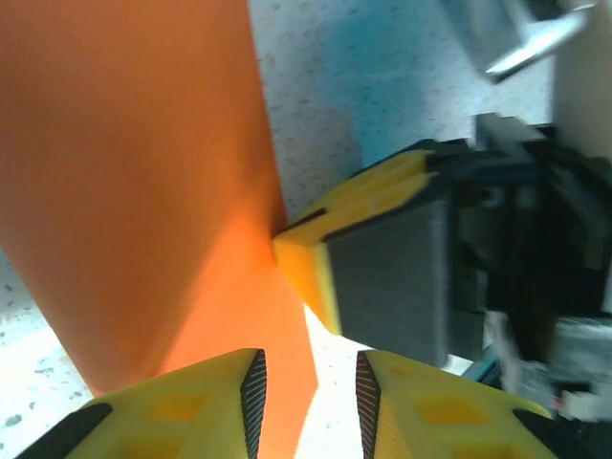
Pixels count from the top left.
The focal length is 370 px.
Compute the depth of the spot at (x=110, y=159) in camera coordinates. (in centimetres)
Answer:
The spot at (x=110, y=159) sits about 10.0 cm away.
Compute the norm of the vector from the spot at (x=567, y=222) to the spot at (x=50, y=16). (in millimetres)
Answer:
roughly 129 mm
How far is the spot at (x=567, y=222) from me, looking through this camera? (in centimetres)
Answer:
It's 8.7 cm away.
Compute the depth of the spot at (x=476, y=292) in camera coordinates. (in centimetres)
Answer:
Its depth is about 10.6 cm.
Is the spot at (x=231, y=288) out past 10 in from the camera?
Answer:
No
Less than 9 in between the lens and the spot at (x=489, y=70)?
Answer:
Yes
